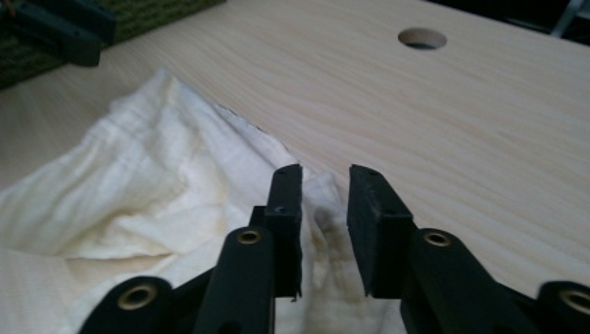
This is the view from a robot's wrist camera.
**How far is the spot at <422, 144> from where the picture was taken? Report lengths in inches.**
The depth is 8.6 in.

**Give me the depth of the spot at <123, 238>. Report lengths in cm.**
Somewhere near 17.5 cm.

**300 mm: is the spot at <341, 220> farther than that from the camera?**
no

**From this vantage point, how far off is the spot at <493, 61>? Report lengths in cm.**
About 27.9 cm from the camera.

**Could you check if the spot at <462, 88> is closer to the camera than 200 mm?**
no

